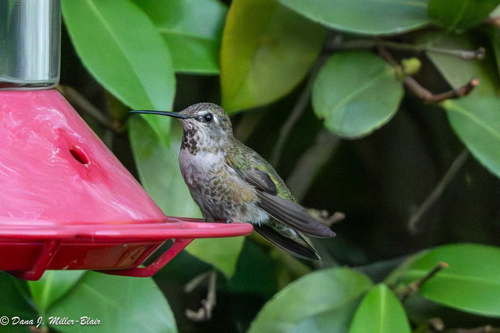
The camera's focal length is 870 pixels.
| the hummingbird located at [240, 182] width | 32 millimetres |
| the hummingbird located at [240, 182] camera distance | 332 millimetres |
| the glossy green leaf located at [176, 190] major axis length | 84 millimetres |
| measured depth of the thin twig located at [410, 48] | 427 millimetres |
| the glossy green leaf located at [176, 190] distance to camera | 390 millimetres |
